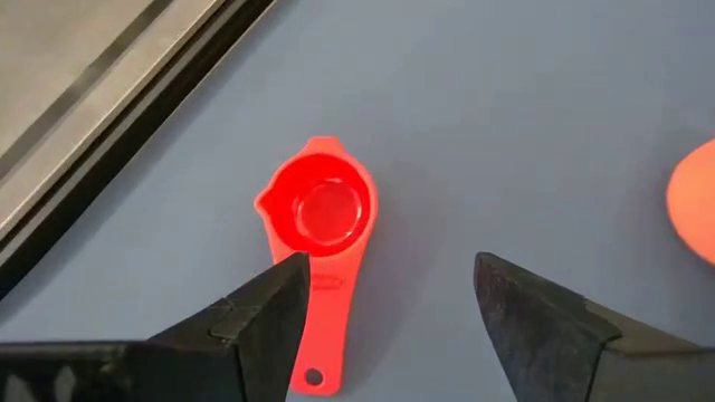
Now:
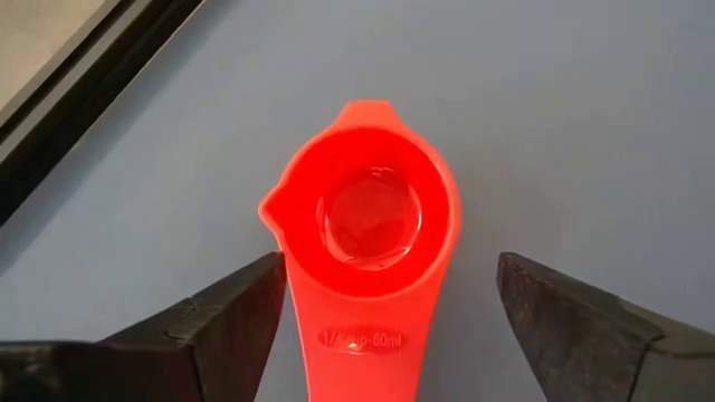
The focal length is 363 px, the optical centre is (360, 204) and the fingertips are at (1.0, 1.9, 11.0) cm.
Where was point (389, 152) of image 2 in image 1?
[336, 169]
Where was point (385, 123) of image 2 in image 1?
[334, 152]
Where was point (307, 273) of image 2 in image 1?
[284, 242]
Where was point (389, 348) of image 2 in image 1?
[331, 287]
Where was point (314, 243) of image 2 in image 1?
[290, 224]
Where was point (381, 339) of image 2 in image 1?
[327, 281]
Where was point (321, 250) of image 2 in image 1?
[294, 229]
